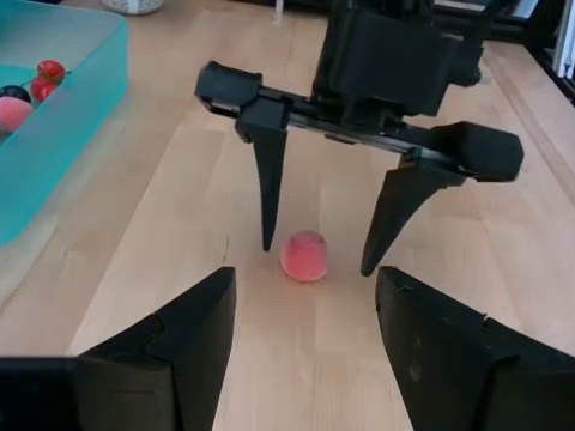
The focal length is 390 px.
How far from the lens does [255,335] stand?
0.233 meters

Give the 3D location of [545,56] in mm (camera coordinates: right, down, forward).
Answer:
(398, -245, 611)

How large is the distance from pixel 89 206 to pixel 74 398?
0.281 meters

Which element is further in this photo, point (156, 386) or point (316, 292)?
point (316, 292)

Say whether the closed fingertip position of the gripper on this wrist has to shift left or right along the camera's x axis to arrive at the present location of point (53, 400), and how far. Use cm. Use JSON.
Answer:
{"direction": "left", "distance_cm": 2.8}

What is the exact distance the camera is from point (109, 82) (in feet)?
1.169

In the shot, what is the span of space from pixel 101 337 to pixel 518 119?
49.6cm

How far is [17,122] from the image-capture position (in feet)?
1.047

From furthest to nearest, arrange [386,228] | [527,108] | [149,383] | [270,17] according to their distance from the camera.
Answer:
[270,17] > [527,108] > [386,228] > [149,383]

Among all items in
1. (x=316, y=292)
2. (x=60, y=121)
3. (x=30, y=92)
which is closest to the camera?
(x=316, y=292)

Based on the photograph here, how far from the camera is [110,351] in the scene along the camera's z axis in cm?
6.1

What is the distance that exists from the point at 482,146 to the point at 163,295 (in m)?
0.208

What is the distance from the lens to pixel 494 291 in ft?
0.929

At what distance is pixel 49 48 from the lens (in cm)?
39.6

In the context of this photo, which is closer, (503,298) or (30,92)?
(503,298)

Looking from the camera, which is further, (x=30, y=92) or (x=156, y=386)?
(x=30, y=92)

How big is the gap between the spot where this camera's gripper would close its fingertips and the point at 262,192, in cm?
12.8

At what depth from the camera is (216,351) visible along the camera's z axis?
0.085 metres

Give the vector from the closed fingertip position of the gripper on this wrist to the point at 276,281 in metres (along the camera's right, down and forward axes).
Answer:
(-0.014, 0.025, 0.153)

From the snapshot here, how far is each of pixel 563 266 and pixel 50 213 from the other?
0.394 m

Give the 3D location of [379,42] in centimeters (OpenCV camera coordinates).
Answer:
(4.2, -7.9, 17.9)

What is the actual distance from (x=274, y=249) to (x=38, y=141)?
0.181 meters

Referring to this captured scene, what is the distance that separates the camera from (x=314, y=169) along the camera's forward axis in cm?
35.3

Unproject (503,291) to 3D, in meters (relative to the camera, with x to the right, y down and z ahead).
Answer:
(0.156, 0.055, 0.285)

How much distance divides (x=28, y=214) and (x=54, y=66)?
18.1 cm

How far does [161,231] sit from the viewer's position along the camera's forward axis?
279 mm

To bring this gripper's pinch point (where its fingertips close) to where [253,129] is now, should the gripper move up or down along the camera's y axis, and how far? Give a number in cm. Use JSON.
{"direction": "up", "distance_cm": 6.8}
